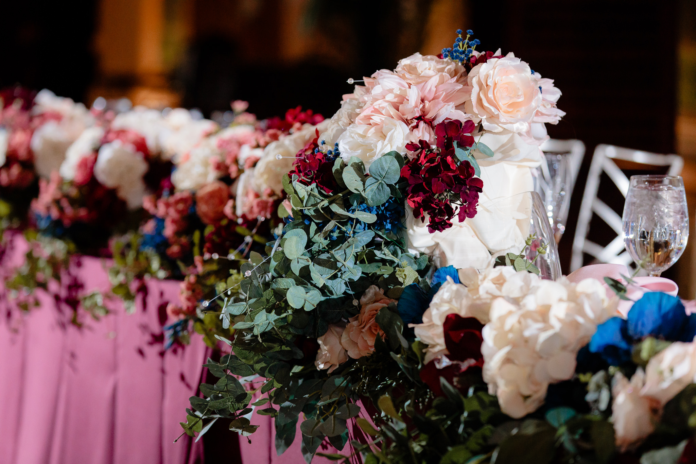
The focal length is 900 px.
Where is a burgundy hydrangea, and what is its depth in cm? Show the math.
Position in the image: (442, 178)
Opposite edges: (438, 231), (447, 121)
Size in the image = sqrt((447 - 438)^2 + (231 - 121)^2) = 110 px
True size: about 13.8 cm
Distance from the camera = focal length * true size / size in the image = 900 * 13.8 / 110 = 112.9 cm
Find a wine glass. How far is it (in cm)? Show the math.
Position in the image: (656, 221)
Opposite edges: (654, 276), (657, 175)
Size in the image = sqrt((657 - 654)^2 + (276 - 175)^2) = 101 px
True size: about 14.0 cm
Distance from the camera = focal length * true size / size in the image = 900 * 14.0 / 101 = 124.8 cm
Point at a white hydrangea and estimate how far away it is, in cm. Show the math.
Position in the image: (520, 329)
Opposite edges: (410, 325), (592, 333)
Size in the image = sqrt((592 - 410)^2 + (333 - 325)^2) = 182 px
True size: about 18.7 cm
Distance from the camera = focal length * true size / size in the image = 900 * 18.7 / 182 = 92.5 cm
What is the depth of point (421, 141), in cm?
113.1
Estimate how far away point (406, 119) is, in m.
1.156
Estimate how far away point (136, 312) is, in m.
1.812
